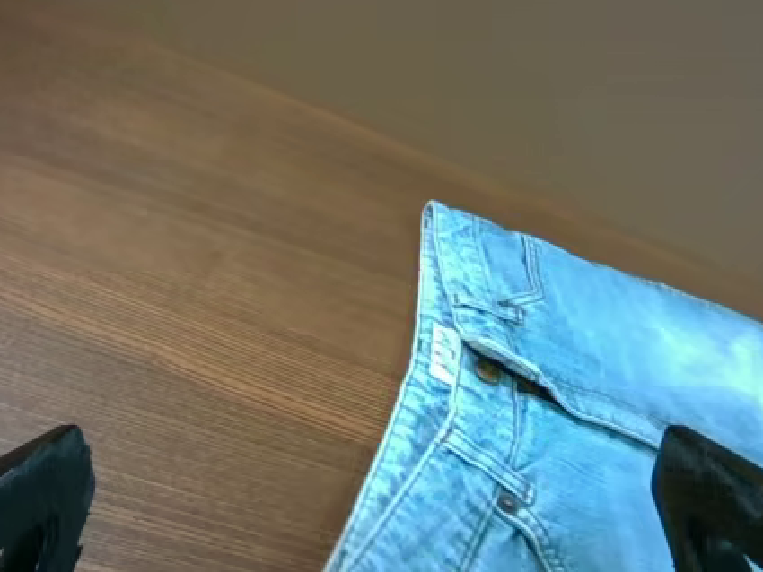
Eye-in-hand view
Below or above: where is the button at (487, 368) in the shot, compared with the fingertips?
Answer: above
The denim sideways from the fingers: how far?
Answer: 6.6 centimetres right
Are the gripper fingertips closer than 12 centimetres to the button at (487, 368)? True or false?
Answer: false
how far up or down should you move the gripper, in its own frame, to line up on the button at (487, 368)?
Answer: 14.9 centimetres down
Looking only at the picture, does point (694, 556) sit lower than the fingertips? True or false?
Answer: true
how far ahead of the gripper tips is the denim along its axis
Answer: 13.6 centimetres
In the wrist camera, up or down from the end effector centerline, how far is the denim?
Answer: 15.5 centimetres down
